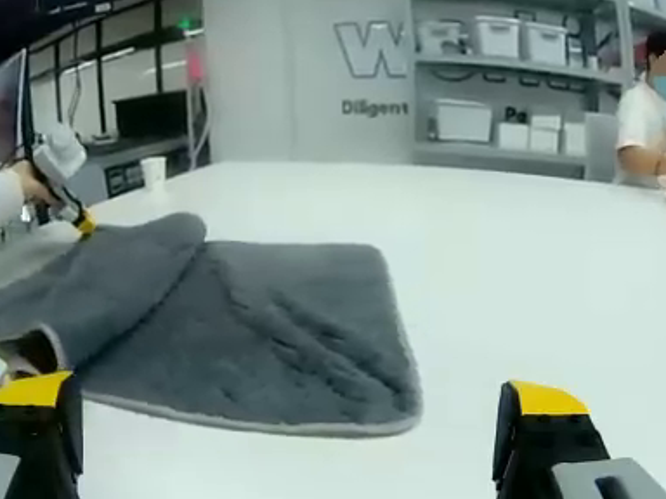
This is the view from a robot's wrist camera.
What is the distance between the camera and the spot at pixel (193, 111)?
2.662 m or so.
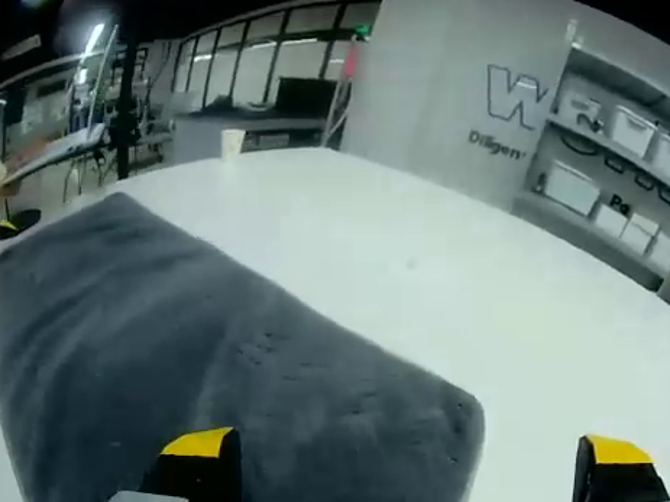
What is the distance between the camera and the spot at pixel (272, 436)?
0.170 m or so.
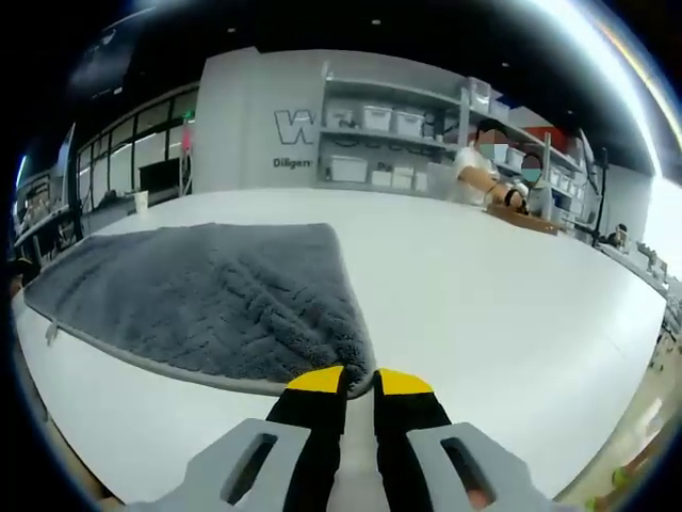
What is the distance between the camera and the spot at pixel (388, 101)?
2.252 m or so.
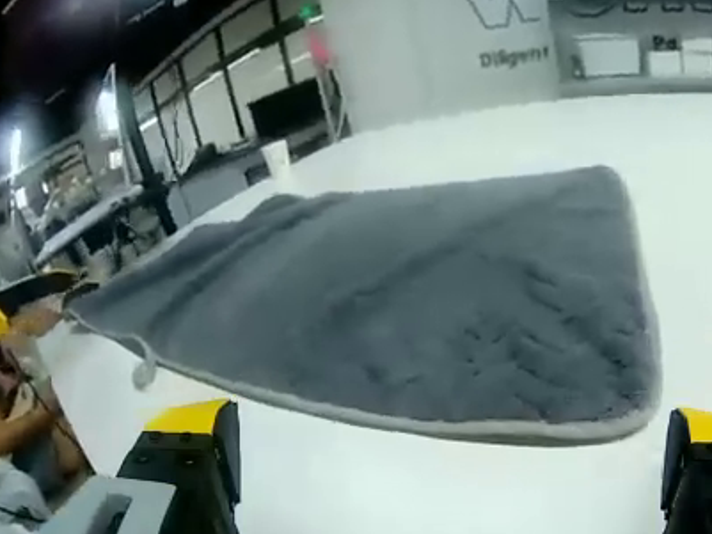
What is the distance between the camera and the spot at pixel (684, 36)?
1.427 m or so.
